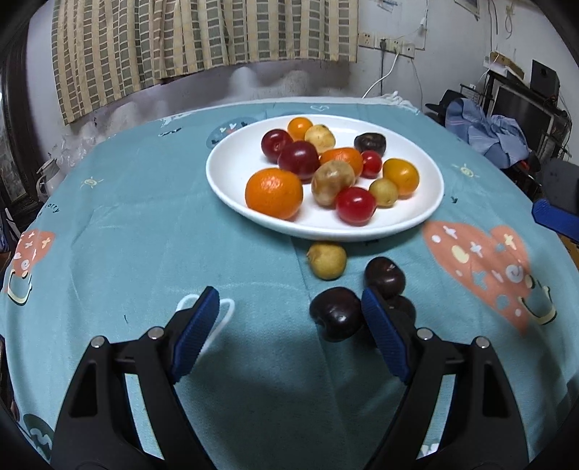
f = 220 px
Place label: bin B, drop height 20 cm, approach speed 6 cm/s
Q: Which has more distance from the camera: point column 381, row 298 or point column 123, row 145?
A: point column 123, row 145
Q: Please report the distance between the lens and the white plate seen at column 231, row 177. Use centimetres.
A: 22.3 cm
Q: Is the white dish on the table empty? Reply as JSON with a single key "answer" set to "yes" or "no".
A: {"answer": "no"}
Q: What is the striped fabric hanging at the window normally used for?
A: Covering a window
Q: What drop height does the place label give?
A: 20 cm
Q: Quick one: depth of the yellow fruit seen at column 327, row 260 (centimetres)?
A: 14.3 cm
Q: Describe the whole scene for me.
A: A table with a blue patterned cover has a white oval dish of round, fruit-like items in red, orange, yellow and dark colours. A few more round items lie on the table in front of the dish, close to the black gripper fingers. Behind the table there is a pale wall with striped curtains, some cables and dark furniture.
